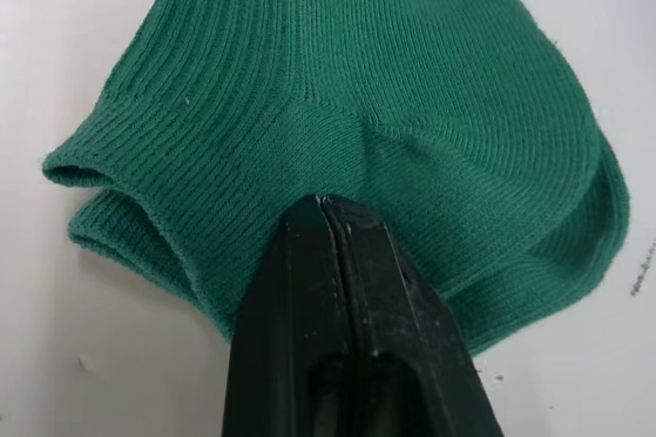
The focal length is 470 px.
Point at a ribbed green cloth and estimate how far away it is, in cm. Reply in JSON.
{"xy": [363, 60], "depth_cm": 10.7}
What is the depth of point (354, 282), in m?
0.064
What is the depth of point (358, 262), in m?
0.067
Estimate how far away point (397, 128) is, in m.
0.098
